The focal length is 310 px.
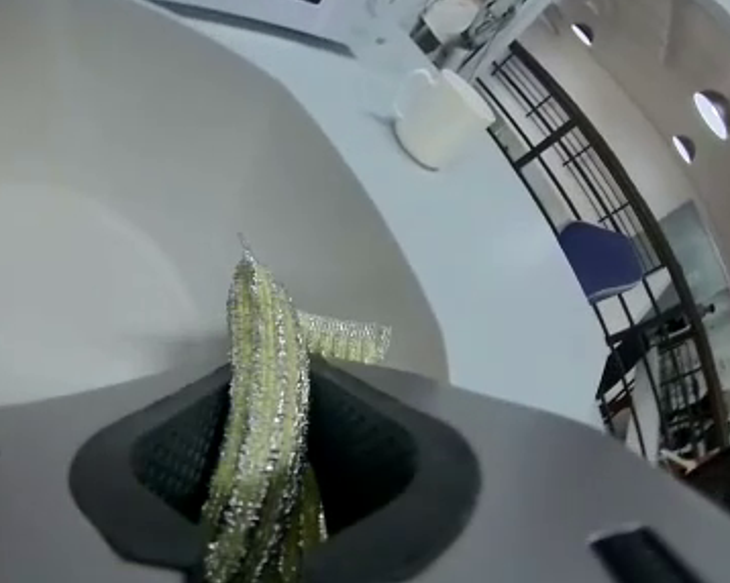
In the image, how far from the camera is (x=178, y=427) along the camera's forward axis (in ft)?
0.235

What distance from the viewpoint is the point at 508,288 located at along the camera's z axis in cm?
33.7

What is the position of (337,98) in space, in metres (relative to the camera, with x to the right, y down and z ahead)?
(-0.022, -0.203, 0.288)

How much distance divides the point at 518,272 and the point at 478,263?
90 millimetres

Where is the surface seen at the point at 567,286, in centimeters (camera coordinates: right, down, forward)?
(30.9, 0.7, 46.4)

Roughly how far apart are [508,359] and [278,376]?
25.0 centimetres

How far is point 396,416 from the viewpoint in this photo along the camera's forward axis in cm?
8.0

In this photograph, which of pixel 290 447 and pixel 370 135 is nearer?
pixel 290 447

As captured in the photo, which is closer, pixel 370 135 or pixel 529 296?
pixel 370 135

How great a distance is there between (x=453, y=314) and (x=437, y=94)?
21.2 cm

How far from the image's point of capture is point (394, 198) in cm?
27.2

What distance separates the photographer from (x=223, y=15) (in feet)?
0.739

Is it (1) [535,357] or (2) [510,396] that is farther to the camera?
(1) [535,357]

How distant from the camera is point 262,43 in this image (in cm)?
24.9

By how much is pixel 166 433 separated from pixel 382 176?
0.261m

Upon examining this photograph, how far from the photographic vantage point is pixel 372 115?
1.038ft

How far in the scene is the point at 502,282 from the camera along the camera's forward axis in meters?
0.335

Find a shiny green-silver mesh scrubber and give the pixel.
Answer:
[266,435]
